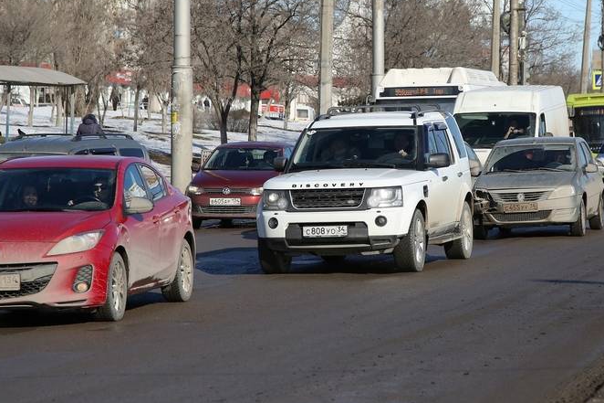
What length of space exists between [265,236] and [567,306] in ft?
14.5

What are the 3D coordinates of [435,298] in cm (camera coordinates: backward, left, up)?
(-1348, -133, -96)

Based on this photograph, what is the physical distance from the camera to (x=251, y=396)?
802 centimetres

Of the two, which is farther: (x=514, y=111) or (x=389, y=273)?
(x=514, y=111)

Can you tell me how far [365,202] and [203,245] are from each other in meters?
6.30

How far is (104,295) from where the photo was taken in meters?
11.5

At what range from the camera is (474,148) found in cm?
3090

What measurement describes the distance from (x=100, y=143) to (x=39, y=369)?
12955mm

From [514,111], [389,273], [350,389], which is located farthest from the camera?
[514,111]

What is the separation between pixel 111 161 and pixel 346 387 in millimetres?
5241

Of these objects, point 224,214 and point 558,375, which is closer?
point 558,375

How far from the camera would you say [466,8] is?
6825 cm

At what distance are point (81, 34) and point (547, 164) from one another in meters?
40.6

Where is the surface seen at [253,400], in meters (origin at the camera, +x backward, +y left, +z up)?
(-7.86, 0.28, -1.15)

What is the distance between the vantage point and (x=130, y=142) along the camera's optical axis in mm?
23980

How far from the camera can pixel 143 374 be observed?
8914 mm

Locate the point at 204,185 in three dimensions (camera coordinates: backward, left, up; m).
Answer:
(-25.22, 1.80, 0.29)

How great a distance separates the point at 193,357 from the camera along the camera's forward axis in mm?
9648

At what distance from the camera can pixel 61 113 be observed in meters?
70.2

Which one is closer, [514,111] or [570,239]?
[570,239]

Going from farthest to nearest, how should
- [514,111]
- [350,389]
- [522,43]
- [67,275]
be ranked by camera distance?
[522,43], [514,111], [67,275], [350,389]

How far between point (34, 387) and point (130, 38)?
5628cm

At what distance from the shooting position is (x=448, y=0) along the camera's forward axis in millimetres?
66226
